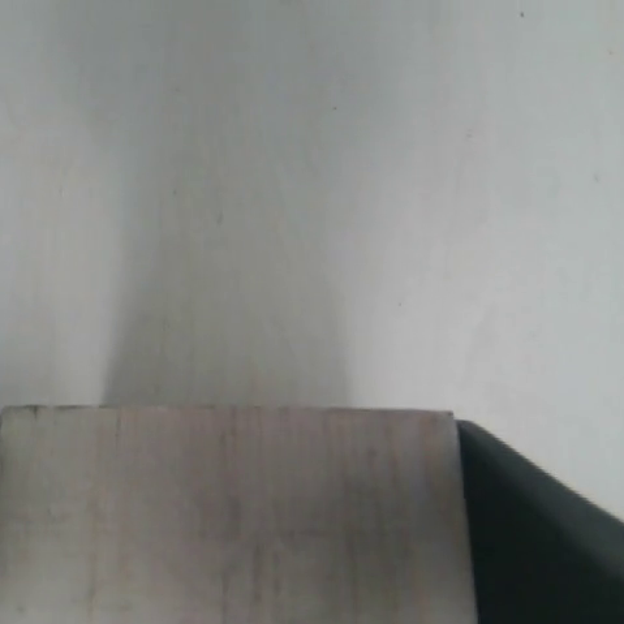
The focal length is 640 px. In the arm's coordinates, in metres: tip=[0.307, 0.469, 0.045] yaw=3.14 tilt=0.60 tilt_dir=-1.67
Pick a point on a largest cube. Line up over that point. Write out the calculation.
Largest cube: pixel (224, 521)
Where the gripper would land: (219, 457)
Gap right in the image ≈ -0.001 m
Gap up in the image ≈ -0.009 m
Image right, in the arm's axes = (cos(yaw), sin(yaw)) = (cos(3.14), sin(3.14)) = (-1.000, 0.002)
Image up, in the arm's axes = (-sin(yaw), cos(yaw)) = (-0.002, -1.000)
Move = gap right × image right + gap up × image up = -0.001 × (-1.000, 0.002) + (-0.009) × (-0.002, -1.000) = (0.001, 0.009) m
New position = tip + move = (0.307, 0.469) + (0.001, 0.009) = (0.308, 0.478) m
Length of the move = √(0.001² + 0.009²) = 0.009 m
Lined up before moving (within 0.02 m)? 0.009 < 0.02, so yes
